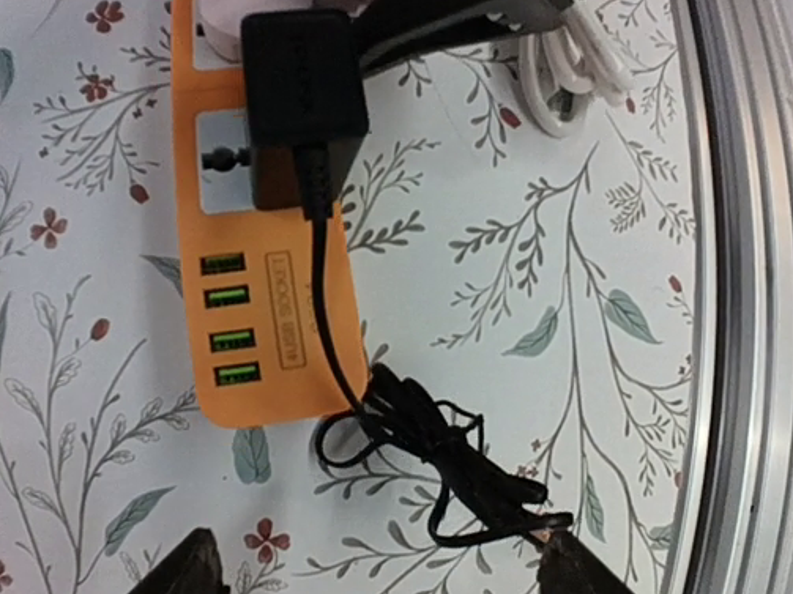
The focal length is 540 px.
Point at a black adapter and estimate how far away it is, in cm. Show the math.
Position in the image: (306, 101)
Edge pixels: (246, 112), (364, 103)
Apparent span = sqrt((364 - 246)^2 + (112 - 103)^2) = 118 px
Actual span ≈ 2.5 cm
Depth = focal length * actual span / apparent span = 540 * 2.5 / 118 = 11.4 cm
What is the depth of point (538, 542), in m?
0.181
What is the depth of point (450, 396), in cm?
18.6
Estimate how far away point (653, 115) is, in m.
0.232
